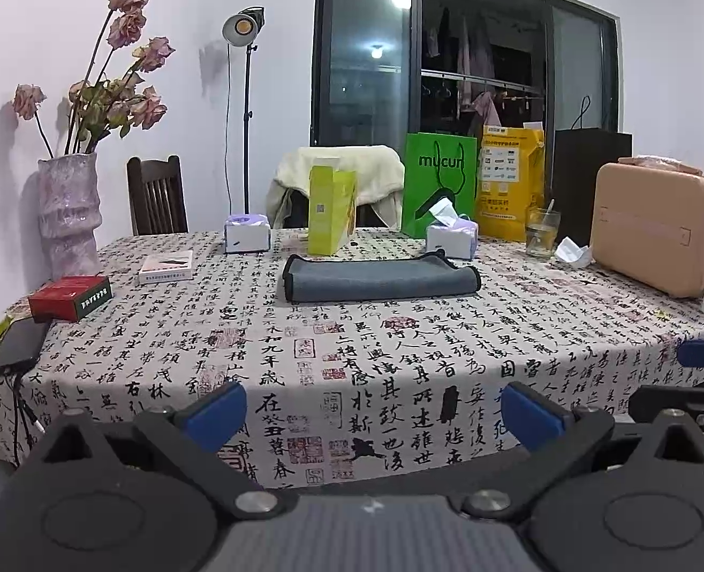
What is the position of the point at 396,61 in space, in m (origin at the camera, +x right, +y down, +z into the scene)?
(0.272, -1.443, 2.270)

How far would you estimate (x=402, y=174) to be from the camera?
177.4 centimetres

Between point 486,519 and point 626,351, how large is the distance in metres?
0.48

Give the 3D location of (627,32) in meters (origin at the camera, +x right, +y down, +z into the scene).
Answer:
(2.158, -2.044, 2.132)

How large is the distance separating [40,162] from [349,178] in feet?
2.14

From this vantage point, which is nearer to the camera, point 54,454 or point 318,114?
point 54,454

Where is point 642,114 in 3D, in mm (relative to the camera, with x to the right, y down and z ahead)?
(2287, -1378, 2336)

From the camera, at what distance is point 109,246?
0.93 m

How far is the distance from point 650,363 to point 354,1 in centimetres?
257.3

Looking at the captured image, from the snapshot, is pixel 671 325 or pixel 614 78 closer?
pixel 671 325

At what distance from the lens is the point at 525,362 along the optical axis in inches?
15.54

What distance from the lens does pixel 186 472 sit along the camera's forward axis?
0.07 metres

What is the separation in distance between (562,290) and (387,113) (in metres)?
2.11

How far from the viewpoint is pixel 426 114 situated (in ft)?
10.46

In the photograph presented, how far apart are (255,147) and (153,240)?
1.26 meters

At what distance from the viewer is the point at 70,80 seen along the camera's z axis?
0.64 m

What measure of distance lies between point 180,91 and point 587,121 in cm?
275.4

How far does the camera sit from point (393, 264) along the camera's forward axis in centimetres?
70.9

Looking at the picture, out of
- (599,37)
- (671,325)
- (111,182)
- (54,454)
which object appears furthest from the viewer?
(599,37)

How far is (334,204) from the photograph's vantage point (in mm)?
790

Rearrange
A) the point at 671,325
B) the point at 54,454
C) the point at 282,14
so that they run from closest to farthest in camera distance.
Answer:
the point at 54,454 → the point at 671,325 → the point at 282,14

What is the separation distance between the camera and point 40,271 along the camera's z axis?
1.993ft

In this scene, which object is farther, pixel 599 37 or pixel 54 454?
pixel 599 37
